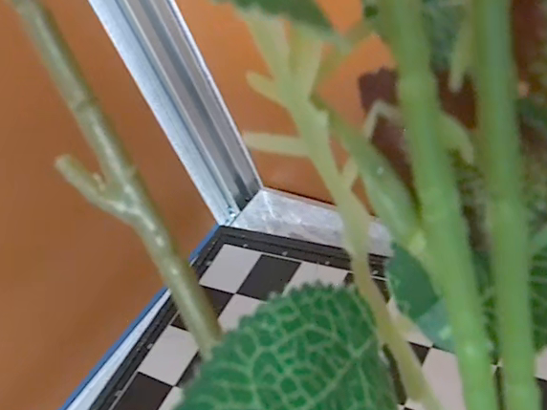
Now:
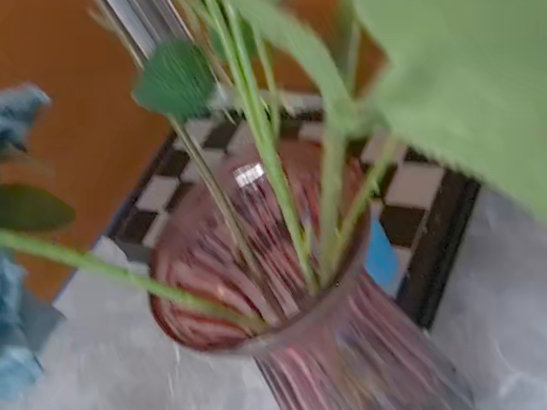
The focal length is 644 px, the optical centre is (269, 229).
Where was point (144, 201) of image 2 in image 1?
[152, 362]
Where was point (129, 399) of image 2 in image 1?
out of view
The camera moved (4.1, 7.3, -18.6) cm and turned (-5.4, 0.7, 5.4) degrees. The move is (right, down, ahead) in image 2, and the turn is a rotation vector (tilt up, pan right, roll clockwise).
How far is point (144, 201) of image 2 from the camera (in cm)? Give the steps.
Match in image 1: (152, 362)
Lens distortion: small, but non-square pixels can throw off triangulation
Depth ≈ 61.4 cm
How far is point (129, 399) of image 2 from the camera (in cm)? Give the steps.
Match in image 1: out of view, so can't triangulate
Depth ≈ 53.0 cm
